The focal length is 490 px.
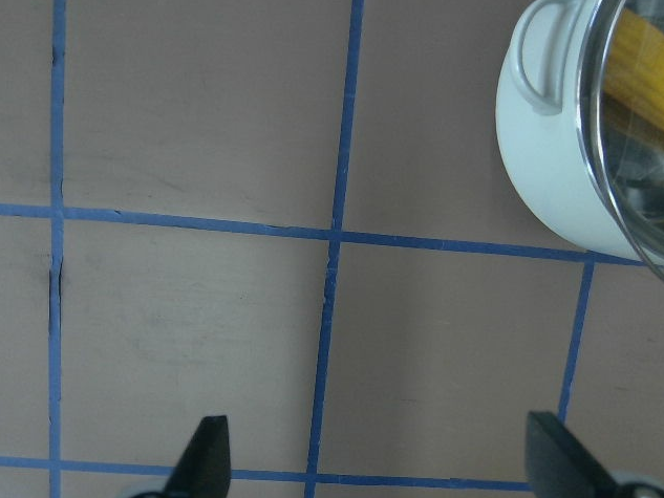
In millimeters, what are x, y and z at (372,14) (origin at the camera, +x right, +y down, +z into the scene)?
(34, -196, 404)

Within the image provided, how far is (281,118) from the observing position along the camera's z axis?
413mm

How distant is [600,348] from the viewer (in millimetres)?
464

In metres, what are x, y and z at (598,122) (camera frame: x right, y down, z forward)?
(0.155, -0.074, 0.279)

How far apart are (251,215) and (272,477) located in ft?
0.833

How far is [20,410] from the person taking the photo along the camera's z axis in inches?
17.49

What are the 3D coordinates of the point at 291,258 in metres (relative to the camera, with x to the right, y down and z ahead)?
(-0.037, 0.008, 0.434)

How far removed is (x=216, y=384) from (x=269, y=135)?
231 millimetres

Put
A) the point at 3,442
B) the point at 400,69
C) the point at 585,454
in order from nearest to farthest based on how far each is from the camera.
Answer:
the point at 585,454, the point at 400,69, the point at 3,442

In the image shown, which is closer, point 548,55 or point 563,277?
point 548,55

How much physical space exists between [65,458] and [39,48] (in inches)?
14.35

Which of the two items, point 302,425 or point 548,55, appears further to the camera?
point 302,425

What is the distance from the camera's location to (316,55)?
1.333 feet

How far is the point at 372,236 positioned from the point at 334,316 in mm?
81

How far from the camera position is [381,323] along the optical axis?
1.471 ft

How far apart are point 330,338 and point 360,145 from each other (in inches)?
6.95

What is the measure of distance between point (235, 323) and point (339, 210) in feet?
0.457

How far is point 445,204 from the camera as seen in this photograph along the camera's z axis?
43.3 cm

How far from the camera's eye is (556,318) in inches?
17.99

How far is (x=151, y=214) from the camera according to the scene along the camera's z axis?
421mm

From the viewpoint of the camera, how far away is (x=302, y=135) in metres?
0.417

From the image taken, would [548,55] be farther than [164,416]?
No

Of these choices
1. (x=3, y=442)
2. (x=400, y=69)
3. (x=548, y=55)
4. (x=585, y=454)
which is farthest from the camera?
(x=3, y=442)
